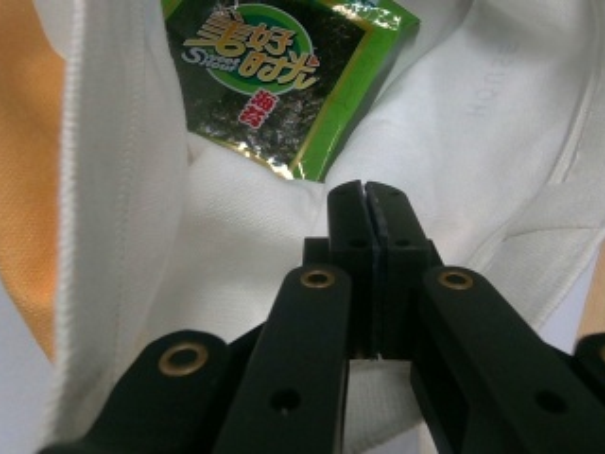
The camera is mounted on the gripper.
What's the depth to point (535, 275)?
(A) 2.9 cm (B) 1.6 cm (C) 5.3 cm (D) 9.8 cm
D
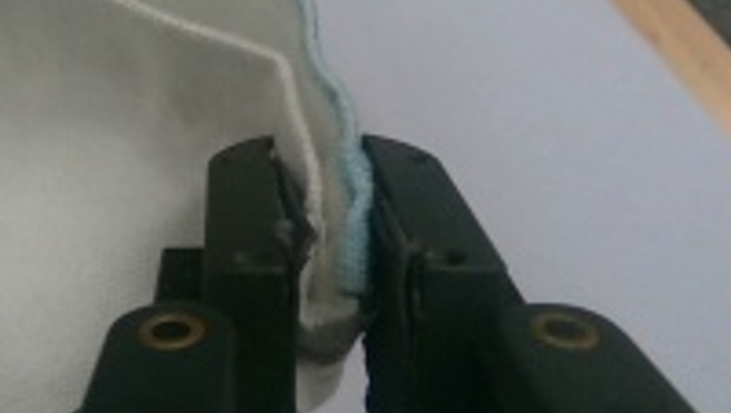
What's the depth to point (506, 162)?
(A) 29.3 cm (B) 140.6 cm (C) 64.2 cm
A
